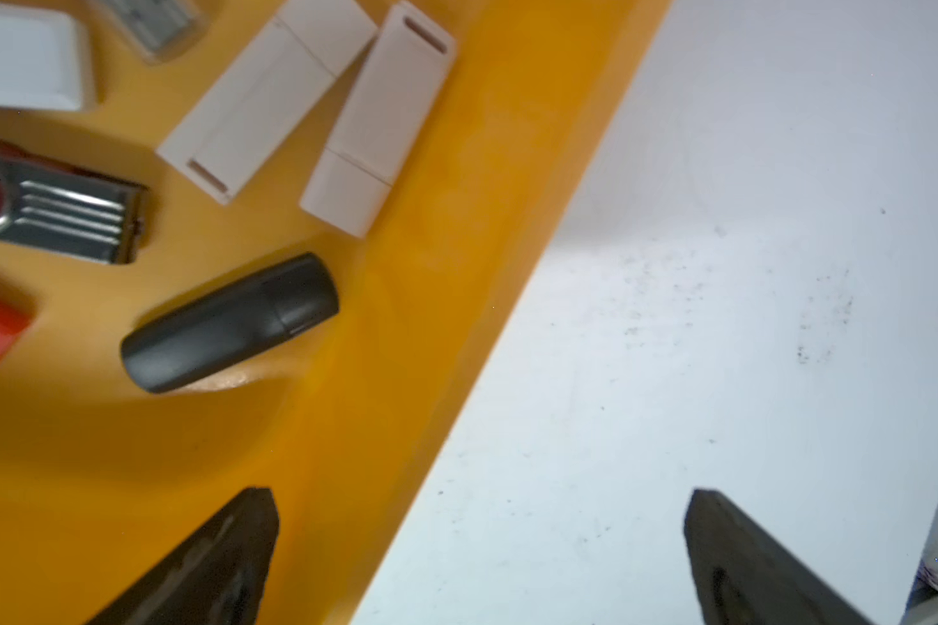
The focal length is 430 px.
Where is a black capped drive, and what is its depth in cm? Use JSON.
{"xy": [229, 321], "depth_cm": 11.2}
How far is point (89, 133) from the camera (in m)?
0.099
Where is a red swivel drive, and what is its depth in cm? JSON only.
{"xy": [21, 203], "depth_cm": 9.2}
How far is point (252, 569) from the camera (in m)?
0.091
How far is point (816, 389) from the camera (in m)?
0.220
